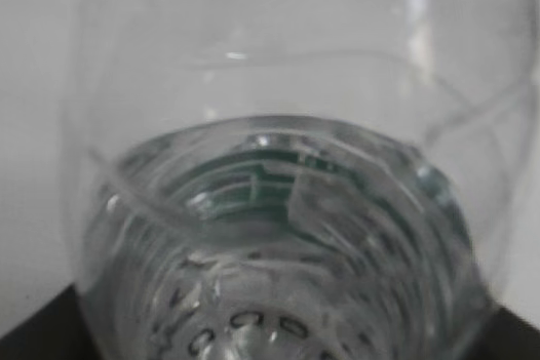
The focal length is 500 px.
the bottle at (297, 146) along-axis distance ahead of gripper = 92 mm.
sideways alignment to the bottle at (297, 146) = Right 14 mm.
